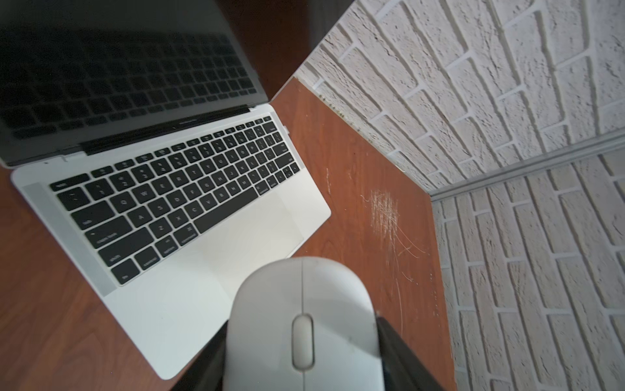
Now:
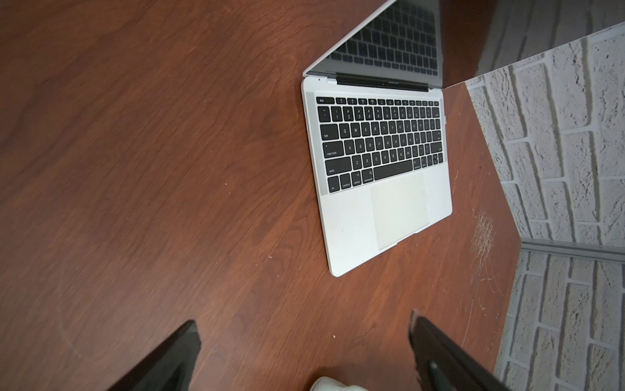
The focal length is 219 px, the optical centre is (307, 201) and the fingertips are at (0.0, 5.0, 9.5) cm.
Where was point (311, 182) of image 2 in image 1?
[87, 286]
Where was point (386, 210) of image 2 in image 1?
[232, 254]
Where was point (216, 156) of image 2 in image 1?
out of view
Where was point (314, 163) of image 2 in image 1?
[76, 263]
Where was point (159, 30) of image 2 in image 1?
out of view
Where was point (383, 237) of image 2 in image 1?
[236, 283]
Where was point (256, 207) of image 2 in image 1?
out of view
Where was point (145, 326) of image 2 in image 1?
out of view
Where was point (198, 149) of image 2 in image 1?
out of view
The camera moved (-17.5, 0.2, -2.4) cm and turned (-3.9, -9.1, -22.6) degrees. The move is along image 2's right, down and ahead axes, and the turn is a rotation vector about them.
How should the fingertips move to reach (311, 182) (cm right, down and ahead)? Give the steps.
In image 1: (87, 286)
Lens distortion: small
Without the rotation = (87, 286) rotated by (3.9, 9.1, 22.6) degrees = (139, 188)
Shift in x = 139 - 311 = -172 px
Pixels from centre = 139 - 307 = -168 px
Depth = (focal length × move right - pixels from centre × move ahead) / shift = (219 × (-17.5) - (-168) × (-2.4)) / (-172) = (-3832.5 - 403.2) / (-172) = -4235.7 / (-172) = 24.6 cm
Right of the camera ≈ 0.5 cm
Down from the camera ≈ -1.9 cm
From the fingertips = (right, down, depth) - fingertips = (0.5, -1.9, 24.6) - (0.0, 5.0, 9.5) = (0.5, -6.9, 15.1) cm
Between the fingers? no
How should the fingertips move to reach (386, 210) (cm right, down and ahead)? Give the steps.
In image 1: (232, 254)
Lens distortion: small
Without the rotation = (232, 254) rotated by (3.9, 9.1, 22.6) degrees = (258, 212)
Shift in x = 258 - 386 = -128 px
Pixels from centre = 258 - 307 = -49 px
Depth = (focal length × move right - pixels from centre × move ahead) / shift = (219 × (-17.5) - (-49) × (-2.4)) / (-128) = (-3832.5 - 117.6) / (-128) = -3950.1 / (-128) = 30.9 cm
Right of the camera = (x - centre x) × depth / focal length = (386 - 307) × 30.9 / 219 = 11.1 cm
Down from the camera = (y - centre y) × depth / focal length = (210 - 201) × 30.9 / 219 = 1.3 cm
From the fingertips = (right, down, depth) - fingertips = (11.1, 1.3, 30.9) - (0.0, 5.0, 9.5) = (11.1, -3.7, 21.4) cm
Between the fingers? no
